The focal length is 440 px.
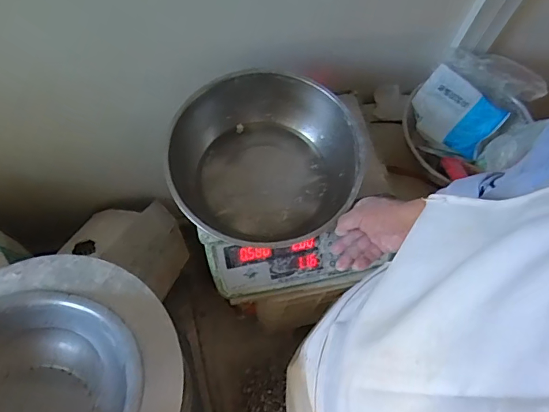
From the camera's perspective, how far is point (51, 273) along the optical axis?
2.035 ft

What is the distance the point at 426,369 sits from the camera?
0.27m

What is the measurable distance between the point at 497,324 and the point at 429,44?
27.58 inches

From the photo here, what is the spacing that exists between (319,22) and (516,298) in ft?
2.11

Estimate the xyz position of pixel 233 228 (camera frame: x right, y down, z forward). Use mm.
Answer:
(-64, 35, 689)

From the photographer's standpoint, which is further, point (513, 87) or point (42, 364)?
point (513, 87)

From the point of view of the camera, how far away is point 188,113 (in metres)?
0.65

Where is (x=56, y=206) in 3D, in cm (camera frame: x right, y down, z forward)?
(-54.4, 0.1, 108.6)

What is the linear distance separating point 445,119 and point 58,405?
0.79 m

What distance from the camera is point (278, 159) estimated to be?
750mm

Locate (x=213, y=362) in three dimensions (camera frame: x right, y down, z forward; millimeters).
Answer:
(-182, 462, 1290)

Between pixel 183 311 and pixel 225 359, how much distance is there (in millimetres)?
192

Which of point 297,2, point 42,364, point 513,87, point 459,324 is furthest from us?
point 513,87

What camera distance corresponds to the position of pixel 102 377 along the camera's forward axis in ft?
1.86

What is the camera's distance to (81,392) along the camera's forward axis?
1.864 feet

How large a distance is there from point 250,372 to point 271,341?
0.355ft

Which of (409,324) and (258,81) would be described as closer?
(409,324)

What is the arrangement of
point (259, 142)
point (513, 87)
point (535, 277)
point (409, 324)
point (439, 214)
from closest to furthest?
point (535, 277), point (409, 324), point (439, 214), point (259, 142), point (513, 87)

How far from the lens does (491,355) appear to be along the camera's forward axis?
0.23 meters

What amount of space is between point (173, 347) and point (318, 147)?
394 mm

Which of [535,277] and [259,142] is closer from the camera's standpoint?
[535,277]

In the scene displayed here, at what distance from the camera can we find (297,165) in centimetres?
74.6

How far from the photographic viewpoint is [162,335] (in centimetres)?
61.8
